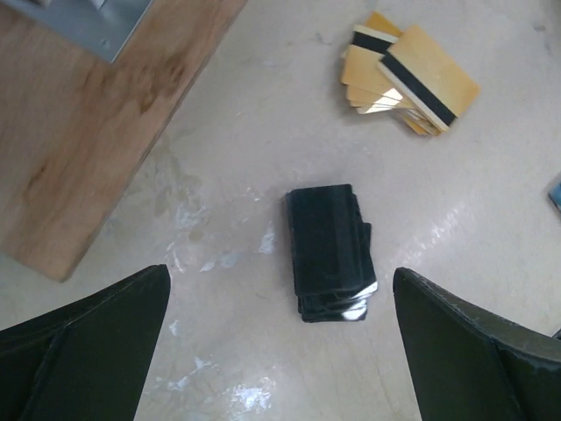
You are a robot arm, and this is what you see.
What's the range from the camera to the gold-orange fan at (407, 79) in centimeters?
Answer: 32.2 cm
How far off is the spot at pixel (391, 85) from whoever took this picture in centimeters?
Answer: 32.2 cm
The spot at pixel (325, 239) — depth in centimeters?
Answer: 30.9 cm
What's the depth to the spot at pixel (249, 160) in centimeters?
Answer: 33.6 cm
